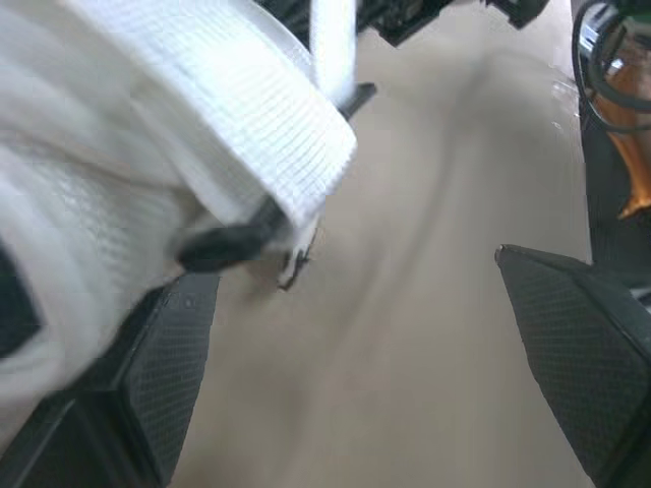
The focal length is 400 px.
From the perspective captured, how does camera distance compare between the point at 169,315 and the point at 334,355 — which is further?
the point at 334,355

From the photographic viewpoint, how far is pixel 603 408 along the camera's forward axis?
2.50 inches

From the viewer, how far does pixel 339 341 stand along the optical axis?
143 mm

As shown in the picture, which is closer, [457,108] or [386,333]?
[386,333]

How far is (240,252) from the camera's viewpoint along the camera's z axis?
6.2 cm

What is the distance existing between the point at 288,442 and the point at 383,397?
3.8cm

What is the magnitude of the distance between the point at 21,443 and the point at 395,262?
5.41 inches

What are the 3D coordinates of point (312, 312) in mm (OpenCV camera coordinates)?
(-6, 24, 144)

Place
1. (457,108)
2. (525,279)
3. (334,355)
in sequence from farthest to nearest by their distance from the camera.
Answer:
(457,108)
(334,355)
(525,279)

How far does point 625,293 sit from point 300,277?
0.335ft

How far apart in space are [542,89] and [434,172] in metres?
0.138

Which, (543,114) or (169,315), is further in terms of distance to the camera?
(543,114)

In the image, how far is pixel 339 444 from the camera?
124 millimetres

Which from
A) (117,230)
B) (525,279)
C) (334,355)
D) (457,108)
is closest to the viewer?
(117,230)

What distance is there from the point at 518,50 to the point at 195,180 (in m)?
0.305

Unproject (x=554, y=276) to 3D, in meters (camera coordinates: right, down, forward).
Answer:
(0.043, 0.006, 0.077)

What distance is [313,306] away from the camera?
0.478ft

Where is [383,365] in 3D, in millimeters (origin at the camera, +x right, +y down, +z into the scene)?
(20, 43, 144)

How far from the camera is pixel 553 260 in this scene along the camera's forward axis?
80mm

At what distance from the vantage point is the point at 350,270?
15.9 cm

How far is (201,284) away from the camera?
0.274 feet

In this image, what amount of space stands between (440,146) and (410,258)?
3.00 inches

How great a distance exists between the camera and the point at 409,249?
17.5 centimetres
